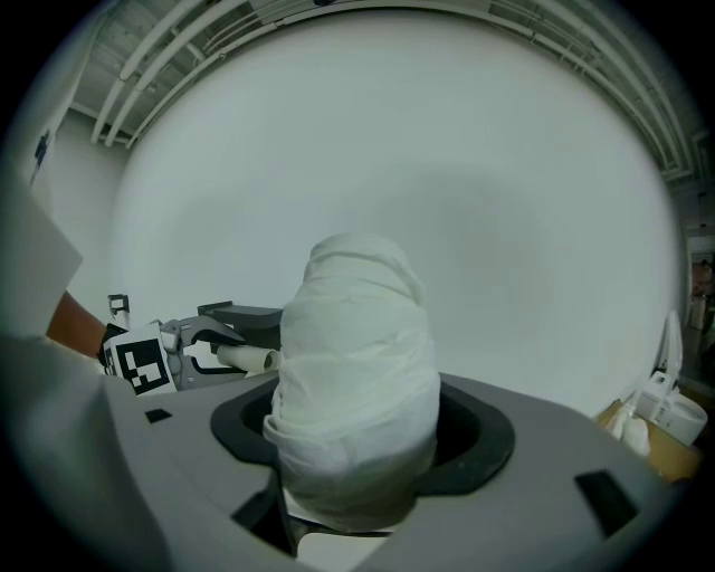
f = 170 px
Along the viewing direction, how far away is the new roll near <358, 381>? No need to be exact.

Roughly 0.06 m from the viewpoint.

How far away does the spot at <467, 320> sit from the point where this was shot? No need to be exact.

0.26 m from the camera.

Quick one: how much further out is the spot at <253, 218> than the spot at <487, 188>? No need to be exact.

0.06 m.

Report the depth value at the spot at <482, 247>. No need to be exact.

Somewhere near 0.25 m.

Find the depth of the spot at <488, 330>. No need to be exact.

It's roughly 0.25 m from the lens.

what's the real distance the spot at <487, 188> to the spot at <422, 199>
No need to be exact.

roughly 0.14 m

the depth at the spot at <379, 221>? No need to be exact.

0.28 m from the camera.

